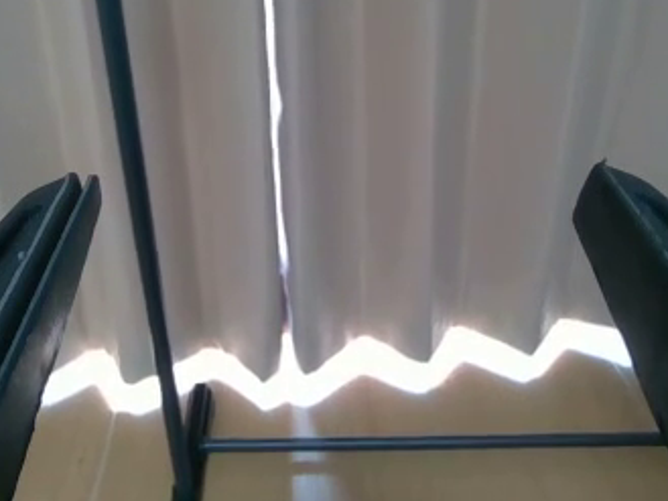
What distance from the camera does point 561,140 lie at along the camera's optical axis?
3.013 feet

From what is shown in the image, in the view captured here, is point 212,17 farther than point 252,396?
No

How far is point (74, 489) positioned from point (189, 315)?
0.298 metres

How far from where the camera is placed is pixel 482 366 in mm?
1101

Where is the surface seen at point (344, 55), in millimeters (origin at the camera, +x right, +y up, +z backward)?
(10, 248, -839)

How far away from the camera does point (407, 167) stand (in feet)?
3.076

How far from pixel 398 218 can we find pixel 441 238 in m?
0.072

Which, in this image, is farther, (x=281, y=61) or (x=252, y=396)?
(x=252, y=396)

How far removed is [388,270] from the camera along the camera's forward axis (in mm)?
1013

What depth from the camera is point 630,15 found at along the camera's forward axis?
0.835 metres

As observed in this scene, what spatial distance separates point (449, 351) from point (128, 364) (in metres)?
0.521

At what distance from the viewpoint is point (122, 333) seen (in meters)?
1.049

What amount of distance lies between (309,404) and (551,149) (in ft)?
1.756

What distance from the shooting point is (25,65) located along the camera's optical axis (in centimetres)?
83.9

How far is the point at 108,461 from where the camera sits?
38.42 inches

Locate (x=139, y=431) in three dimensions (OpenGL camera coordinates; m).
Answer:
(-0.305, -0.280, -1.022)

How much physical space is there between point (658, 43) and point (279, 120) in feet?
1.616

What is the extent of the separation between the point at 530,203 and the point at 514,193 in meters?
0.030

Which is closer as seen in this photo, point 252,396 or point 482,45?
point 482,45

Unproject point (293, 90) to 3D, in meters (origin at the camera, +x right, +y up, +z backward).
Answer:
(-0.057, 0.214, -0.876)

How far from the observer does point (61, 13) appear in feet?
2.639
